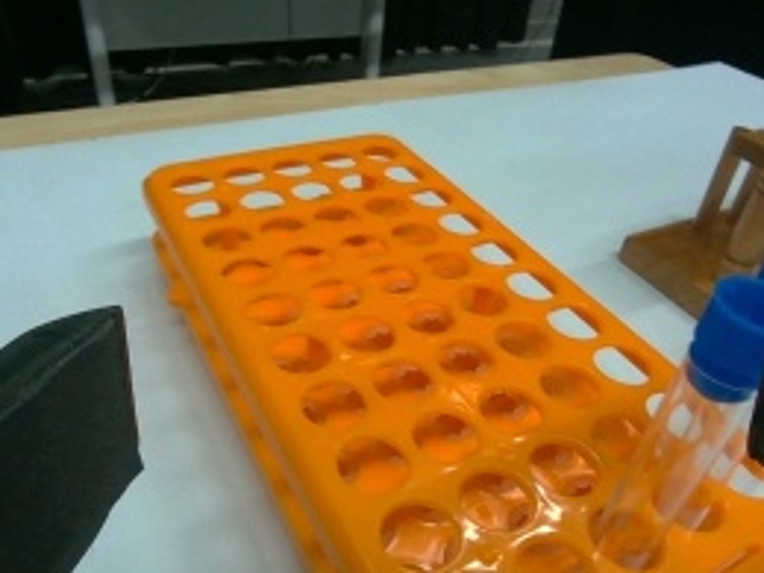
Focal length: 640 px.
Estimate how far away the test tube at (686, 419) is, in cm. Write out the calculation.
True size: about 1.6 cm
Edges: (660, 405), (733, 443)
Size in the image = sqrt((733 - 660)^2 + (443 - 405)^2) = 82 px
Distance = focal length * true size / size in the image = 640 * 1.6 / 82 = 12.5 cm
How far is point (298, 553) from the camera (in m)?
0.19
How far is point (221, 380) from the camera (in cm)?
21.6
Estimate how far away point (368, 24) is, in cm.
181.4
